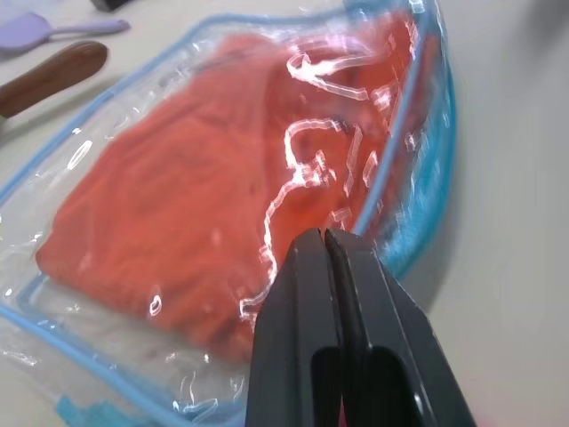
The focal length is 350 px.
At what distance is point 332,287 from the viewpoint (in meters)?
0.070

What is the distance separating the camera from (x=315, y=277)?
6.7 centimetres

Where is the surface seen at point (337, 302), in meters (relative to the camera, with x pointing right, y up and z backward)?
(0.010, -0.017, -0.068)

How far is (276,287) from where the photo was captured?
0.069 metres

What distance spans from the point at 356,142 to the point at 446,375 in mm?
94

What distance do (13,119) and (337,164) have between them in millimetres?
366

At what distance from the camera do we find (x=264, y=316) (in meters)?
0.064

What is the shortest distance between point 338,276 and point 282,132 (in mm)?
88

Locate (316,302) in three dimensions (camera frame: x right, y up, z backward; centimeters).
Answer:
(0.6, -1.6, -6.2)

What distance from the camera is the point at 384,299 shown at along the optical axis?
0.064 meters

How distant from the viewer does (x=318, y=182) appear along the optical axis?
128 mm

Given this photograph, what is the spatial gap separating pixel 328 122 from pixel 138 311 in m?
0.105

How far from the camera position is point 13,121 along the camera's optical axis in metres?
0.341

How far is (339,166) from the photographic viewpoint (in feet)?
0.423

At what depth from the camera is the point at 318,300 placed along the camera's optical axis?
0.206 ft

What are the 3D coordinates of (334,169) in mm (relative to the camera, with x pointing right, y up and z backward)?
(19, 17, -129)

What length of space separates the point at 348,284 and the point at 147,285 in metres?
0.096
